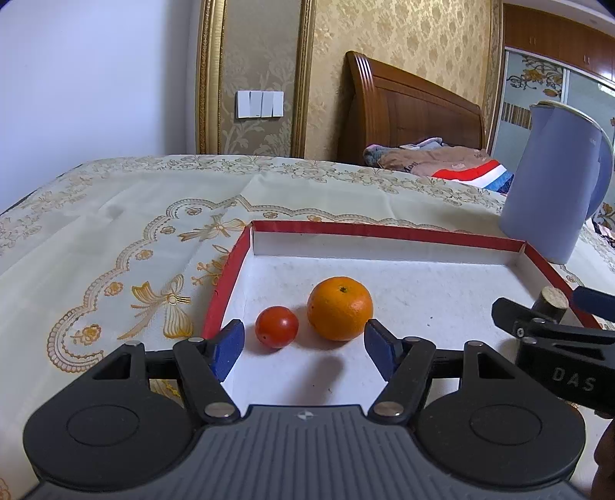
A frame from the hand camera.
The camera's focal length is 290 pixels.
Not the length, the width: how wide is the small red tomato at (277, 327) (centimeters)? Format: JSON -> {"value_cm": 3}
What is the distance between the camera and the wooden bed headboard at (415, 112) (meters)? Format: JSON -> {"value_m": 1.29}
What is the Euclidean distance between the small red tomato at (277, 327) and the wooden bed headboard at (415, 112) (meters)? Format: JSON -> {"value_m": 1.50}
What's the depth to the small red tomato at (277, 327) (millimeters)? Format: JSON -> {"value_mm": 167}
